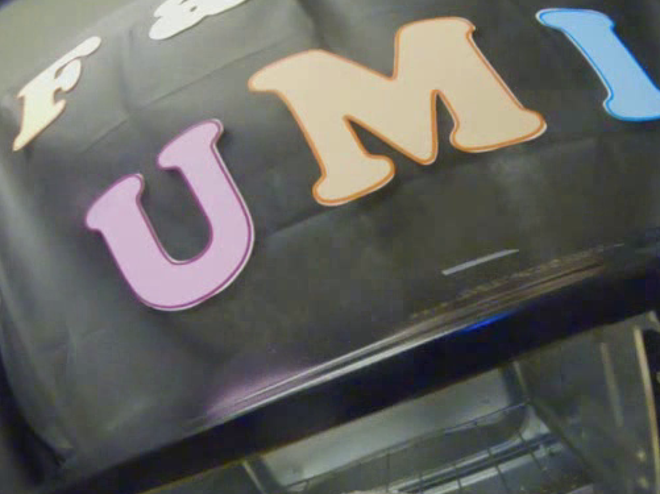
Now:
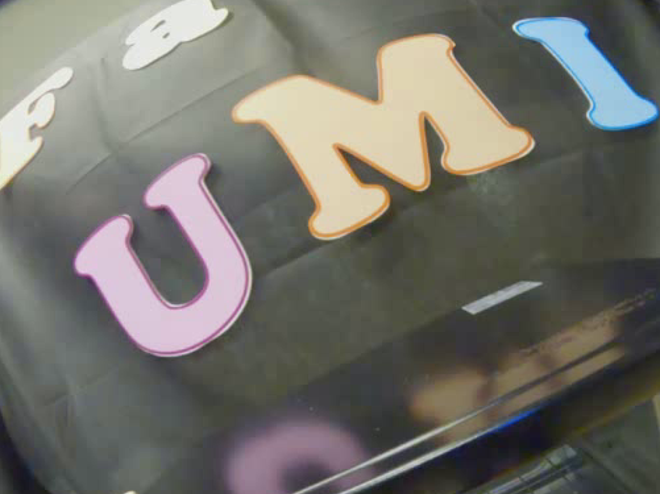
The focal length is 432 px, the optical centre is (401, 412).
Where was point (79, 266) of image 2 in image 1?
[90, 221]
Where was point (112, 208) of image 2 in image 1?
[126, 168]
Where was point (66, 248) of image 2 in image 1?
[79, 204]
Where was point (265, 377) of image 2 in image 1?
[259, 337]
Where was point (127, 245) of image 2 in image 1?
[137, 203]
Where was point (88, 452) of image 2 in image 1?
[83, 401]
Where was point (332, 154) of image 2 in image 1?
[342, 125]
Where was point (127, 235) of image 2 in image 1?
[137, 193]
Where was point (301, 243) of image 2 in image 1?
[305, 207]
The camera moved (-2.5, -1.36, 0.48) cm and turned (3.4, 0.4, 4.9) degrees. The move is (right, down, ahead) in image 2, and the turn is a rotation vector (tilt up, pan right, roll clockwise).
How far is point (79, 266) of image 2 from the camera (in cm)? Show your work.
Match in image 1: (90, 221)
Lens distortion: too large to triangulate
Depth ~ 52.1 cm
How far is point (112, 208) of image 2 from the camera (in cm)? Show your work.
Match in image 1: (126, 168)
Lens distortion: too large to triangulate
Depth ~ 49.3 cm
